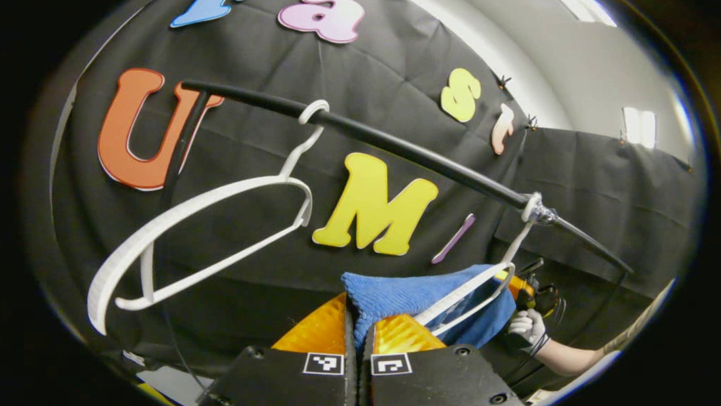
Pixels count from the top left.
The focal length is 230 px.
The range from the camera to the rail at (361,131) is 182 mm.
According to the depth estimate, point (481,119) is 703 mm from the camera.
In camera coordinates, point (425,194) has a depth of 633 mm.
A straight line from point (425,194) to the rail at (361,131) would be 491 mm long.
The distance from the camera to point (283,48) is 371 mm.
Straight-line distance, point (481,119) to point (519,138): 394 mm.
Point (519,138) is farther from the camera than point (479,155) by 135 mm.
